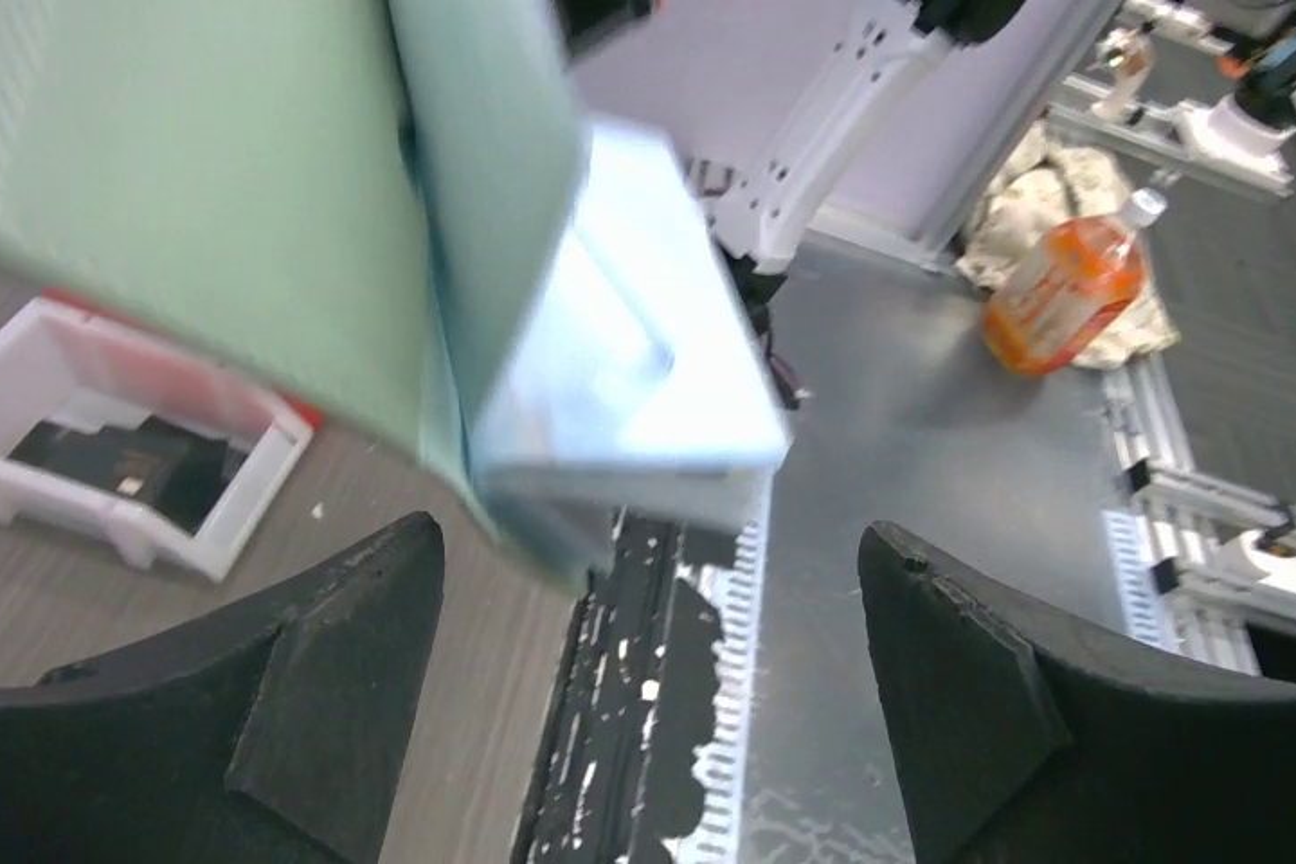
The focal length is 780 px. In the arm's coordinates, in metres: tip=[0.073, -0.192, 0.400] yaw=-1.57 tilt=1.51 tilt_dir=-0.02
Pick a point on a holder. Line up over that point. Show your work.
Holder: pixel (240, 198)
Going straight down, the gripper lands at: (489, 848)
Gap right in the picture ≈ -0.062 m
Gap up in the picture ≈ -0.002 m
Picture right, in the arm's axes = (cos(yaw), sin(yaw)) = (cos(-1.57), sin(-1.57)) = (0.001, -1.000)
Picture up, in the arm's axes = (-sin(yaw), cos(yaw)) = (1.000, 0.001)
Move = gap right * picture right + gap up * picture up = -0.062 * (0.001, -1.000) + (-0.002) * (1.000, 0.001) = (-0.002, 0.062) m
New position = tip + move = (0.073, -0.192) + (-0.002, 0.062) = (0.071, -0.130) m
Distance to move = sqrt((-0.002)^2 + 0.062^2) = 0.062 m
Lined up already (within 0.02 m)? 0.062 >= 0.02, so no
